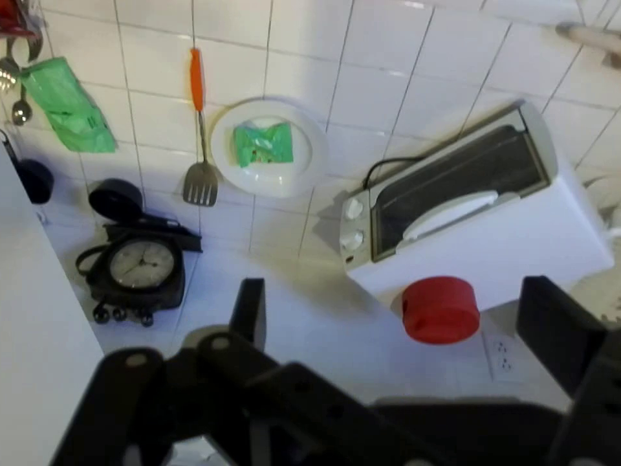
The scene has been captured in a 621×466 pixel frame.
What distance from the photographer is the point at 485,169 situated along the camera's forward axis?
2.343 ft

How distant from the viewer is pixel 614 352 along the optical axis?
11.1cm

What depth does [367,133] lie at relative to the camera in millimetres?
807

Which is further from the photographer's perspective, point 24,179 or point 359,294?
point 359,294

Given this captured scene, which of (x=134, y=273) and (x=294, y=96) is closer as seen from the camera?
(x=294, y=96)

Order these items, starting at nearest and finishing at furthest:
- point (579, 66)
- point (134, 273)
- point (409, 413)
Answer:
point (409, 413) → point (579, 66) → point (134, 273)

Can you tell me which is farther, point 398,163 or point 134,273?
point 134,273

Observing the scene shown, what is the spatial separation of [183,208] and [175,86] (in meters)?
0.281

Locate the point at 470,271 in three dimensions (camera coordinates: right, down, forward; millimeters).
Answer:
(252, 61, 752)

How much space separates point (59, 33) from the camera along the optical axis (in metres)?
0.715

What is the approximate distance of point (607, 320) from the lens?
1.062 meters

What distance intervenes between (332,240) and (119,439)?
0.933m

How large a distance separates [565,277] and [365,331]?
1.315 ft

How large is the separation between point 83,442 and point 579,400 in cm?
9.1

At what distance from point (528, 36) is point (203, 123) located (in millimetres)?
519

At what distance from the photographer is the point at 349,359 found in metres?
0.947

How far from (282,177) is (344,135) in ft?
0.459

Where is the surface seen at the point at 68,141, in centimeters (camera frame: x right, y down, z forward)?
(-43.1, -16.4, 84.3)

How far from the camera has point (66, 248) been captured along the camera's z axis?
1057 mm

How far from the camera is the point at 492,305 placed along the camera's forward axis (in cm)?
81.7

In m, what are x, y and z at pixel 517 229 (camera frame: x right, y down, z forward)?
(0.291, -0.005, 0.673)

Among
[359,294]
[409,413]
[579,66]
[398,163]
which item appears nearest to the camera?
[409,413]

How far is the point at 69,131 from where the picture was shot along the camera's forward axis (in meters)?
0.823
